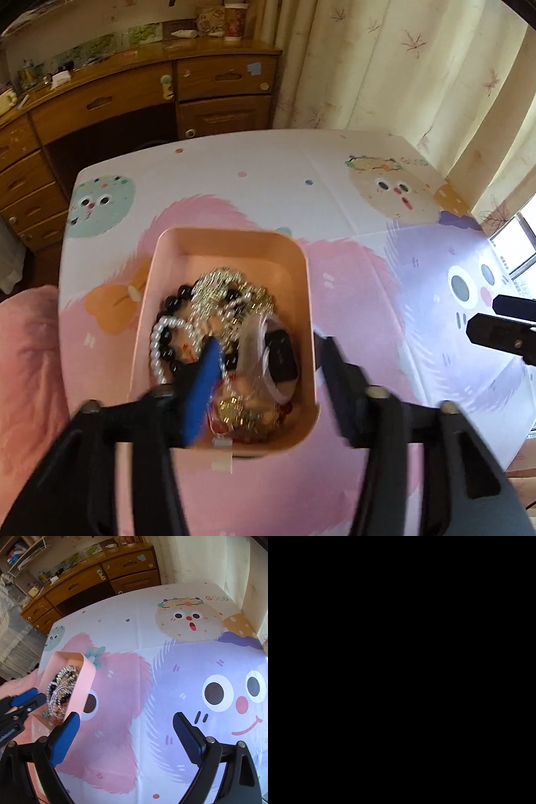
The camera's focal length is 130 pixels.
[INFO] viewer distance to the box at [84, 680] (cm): 23.7
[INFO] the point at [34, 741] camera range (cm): 24.3
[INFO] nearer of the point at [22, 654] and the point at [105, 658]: point at [105, 658]
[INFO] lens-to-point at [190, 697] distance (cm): 19.8
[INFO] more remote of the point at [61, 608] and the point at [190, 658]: point at [61, 608]
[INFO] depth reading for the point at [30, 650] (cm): 100.9
